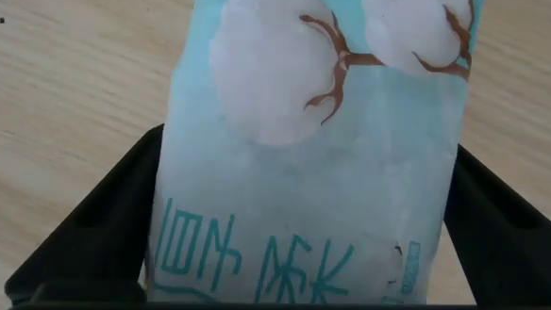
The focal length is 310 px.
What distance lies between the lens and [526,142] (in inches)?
5.56

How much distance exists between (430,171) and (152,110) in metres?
0.11

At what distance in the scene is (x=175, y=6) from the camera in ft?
0.47

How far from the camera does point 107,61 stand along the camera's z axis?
0.14 meters

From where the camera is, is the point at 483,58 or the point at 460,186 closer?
the point at 460,186

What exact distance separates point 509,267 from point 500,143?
86mm

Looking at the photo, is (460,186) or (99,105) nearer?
(460,186)

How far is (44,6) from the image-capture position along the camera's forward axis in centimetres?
14.2

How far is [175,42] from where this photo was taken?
0.14 metres

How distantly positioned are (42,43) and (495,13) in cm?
21.1

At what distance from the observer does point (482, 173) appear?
93mm

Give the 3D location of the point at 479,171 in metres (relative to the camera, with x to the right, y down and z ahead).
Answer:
(0.061, 0.005, 0.093)

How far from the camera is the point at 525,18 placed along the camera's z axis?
14.4cm

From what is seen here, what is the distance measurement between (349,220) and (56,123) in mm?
135

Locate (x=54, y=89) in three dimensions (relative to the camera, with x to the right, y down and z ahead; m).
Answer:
(-0.101, -0.030, 0.139)

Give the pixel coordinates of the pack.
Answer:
(314, 168)

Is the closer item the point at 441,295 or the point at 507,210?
the point at 507,210

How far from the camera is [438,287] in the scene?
0.468 ft
